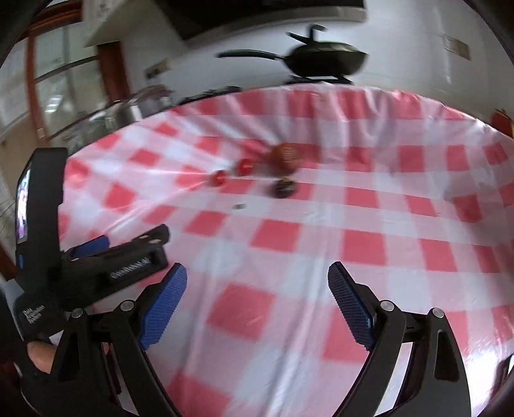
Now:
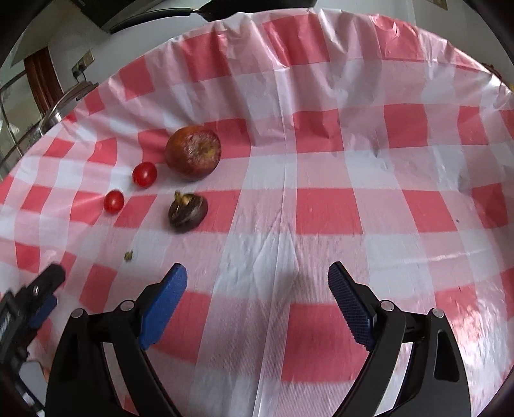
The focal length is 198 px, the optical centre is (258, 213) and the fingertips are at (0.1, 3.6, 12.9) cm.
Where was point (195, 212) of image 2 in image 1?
[290, 187]
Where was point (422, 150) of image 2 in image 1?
[420, 174]
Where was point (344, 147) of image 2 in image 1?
[373, 170]
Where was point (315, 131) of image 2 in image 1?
[357, 159]
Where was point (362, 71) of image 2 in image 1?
[386, 125]
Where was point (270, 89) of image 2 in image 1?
[336, 132]
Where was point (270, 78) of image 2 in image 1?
[337, 125]
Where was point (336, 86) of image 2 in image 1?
[372, 133]
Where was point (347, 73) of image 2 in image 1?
[378, 126]
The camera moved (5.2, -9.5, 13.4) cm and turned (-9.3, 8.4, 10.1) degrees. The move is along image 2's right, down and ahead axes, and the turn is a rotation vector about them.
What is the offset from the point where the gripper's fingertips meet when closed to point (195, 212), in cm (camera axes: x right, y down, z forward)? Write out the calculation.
Match in image 1: (290, 187)
Lens distortion: small
With the camera's turn undone = (290, 187) rotated by (9.3, -8.4, -10.1) degrees = (253, 151)
Disparity in y = 151 − 212 = -61 px
Pixels from centre = 151 − 213 = -62 px
Depth = (focal length × move down − pixels from centre × move ahead) / disparity = (198 × (-9.5) − (-62) × 13.4) / (-61) = (-1881 − (-830.8)) / (-61) = -1050.2 / (-61) = 17.2 cm
Right of the camera = (x − centre x) × depth / focal length = (195 − 258) × 17.2 / 198 = -5.5 cm
Down from the camera = (y − centre y) × depth / focal length = (212 − 213) × 17.2 / 198 = -0.1 cm
From the fingertips = (right, down, depth) − fingertips = (-5.5, -0.1, 17.2) − (0.1, 3.6, 12.9) = (-5.6, -3.7, 4.3) cm
Between the fingers? no
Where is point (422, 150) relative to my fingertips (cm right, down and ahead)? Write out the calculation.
Match in image 1: (420, 174)
Lens distortion: too large to triangulate
Depth ≈ 16.3 cm
Right of the camera ≈ 19.2 cm
Down from the camera ≈ -7.3 cm
From the fingertips = (right, down, depth) − fingertips = (19.2, -7.3, 16.3) − (0.1, 3.6, 12.9) = (19.1, -10.9, 3.4) cm
Between the fingers? no
